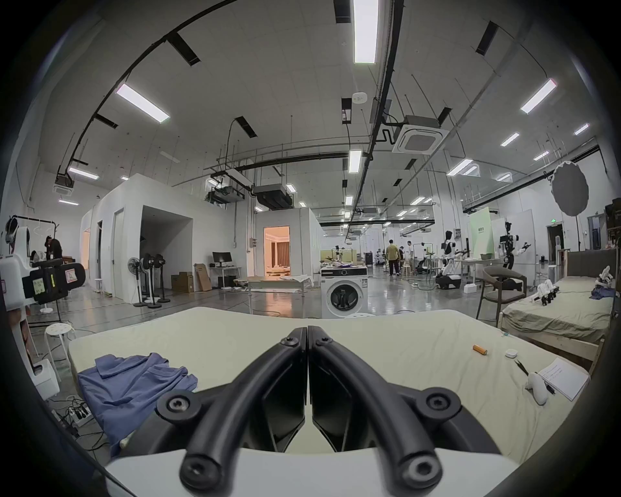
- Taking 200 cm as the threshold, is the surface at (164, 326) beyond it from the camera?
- nope
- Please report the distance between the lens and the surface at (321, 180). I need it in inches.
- about 353.3 in
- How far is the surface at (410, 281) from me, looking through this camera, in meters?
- about 6.110 m
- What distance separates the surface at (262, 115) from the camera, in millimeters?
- about 4614 mm
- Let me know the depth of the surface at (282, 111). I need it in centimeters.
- about 449.6 cm
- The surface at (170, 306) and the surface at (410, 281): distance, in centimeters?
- about 736.7 cm
